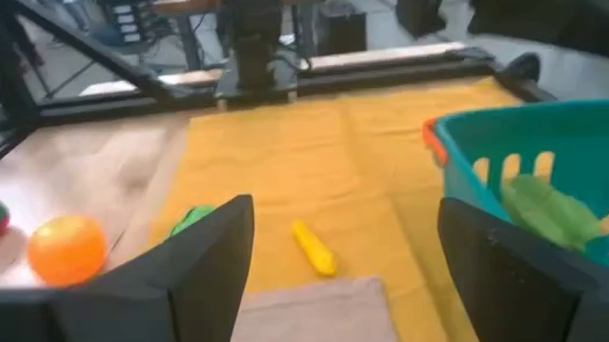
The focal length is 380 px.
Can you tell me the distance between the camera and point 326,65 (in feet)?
2.06

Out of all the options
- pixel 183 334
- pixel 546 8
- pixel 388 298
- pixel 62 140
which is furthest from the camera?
pixel 62 140

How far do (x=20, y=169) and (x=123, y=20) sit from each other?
1.51 metres

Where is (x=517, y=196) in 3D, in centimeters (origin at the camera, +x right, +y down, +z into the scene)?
(16.4, 1.9, 28.5)

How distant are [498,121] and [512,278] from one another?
250mm

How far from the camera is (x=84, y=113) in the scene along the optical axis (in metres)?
0.57

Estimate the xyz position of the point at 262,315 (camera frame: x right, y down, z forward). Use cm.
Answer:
(-2.8, 9.9, 26.3)

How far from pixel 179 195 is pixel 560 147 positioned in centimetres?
35.3

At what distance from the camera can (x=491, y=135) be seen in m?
0.29

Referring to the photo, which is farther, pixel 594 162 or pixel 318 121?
pixel 318 121

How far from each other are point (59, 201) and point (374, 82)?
1.432 feet

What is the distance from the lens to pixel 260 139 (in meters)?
0.47

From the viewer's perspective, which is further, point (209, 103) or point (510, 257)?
point (209, 103)

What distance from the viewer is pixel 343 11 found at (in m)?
2.23

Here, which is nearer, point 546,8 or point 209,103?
point 546,8

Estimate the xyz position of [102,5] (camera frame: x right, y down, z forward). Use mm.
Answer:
(-913, -752, 1688)

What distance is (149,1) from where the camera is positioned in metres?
1.71

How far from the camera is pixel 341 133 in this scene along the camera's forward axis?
1.514 ft

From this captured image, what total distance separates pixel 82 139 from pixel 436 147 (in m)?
0.49

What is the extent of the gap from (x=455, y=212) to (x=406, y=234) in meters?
0.22

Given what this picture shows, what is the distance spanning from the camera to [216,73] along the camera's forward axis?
0.68 m

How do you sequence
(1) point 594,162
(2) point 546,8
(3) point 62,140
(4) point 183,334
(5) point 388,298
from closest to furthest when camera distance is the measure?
(4) point 183,334
(2) point 546,8
(5) point 388,298
(1) point 594,162
(3) point 62,140

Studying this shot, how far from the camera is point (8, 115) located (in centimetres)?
55.9
